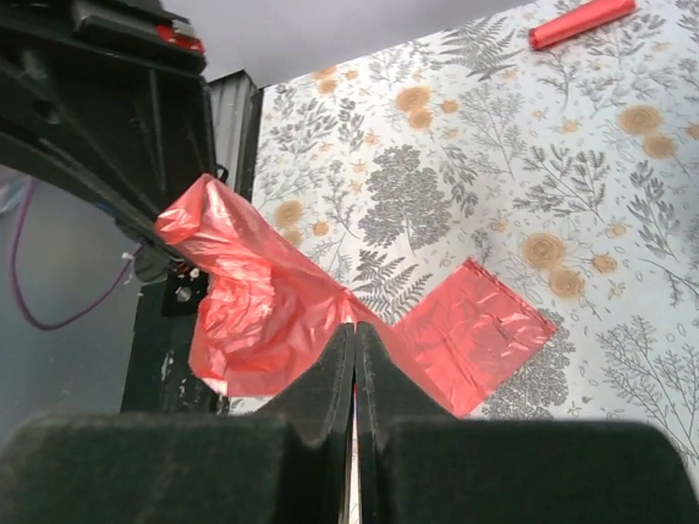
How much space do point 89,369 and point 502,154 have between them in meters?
0.56

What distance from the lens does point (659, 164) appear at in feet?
1.51

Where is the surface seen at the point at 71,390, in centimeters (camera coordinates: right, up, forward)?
(-34.2, -15.8, 59.1)

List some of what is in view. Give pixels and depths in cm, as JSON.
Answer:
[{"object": "bag", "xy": [263, 303], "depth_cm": 18.3}]

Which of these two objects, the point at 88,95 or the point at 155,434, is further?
the point at 88,95

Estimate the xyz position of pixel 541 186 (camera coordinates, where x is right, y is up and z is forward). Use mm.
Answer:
(201, 79, 495)

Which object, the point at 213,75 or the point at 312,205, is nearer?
the point at 312,205

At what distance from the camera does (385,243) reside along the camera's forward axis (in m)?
0.53

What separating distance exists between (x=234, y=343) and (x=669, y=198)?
0.44 metres

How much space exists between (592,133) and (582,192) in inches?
3.03

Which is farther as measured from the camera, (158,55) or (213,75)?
(213,75)

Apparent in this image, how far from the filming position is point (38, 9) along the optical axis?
163mm

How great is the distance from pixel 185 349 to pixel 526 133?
0.46 meters

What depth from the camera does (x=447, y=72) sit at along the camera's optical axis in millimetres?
626

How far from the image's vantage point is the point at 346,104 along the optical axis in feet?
2.18

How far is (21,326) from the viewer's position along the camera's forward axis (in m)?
0.69

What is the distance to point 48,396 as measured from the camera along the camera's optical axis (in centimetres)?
60.0

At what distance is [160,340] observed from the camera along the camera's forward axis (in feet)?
1.90
